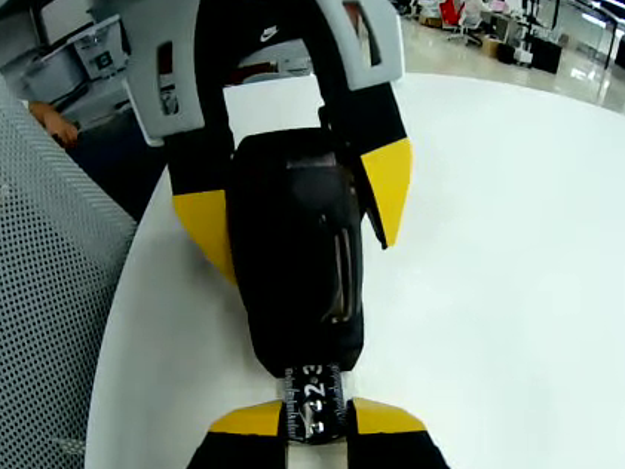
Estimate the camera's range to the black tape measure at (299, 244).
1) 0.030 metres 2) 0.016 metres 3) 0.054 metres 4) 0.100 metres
4) 0.100 metres
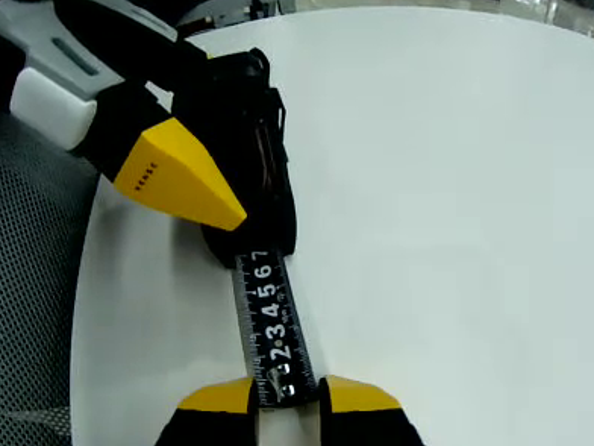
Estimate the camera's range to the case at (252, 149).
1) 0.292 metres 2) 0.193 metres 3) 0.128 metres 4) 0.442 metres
3) 0.128 metres
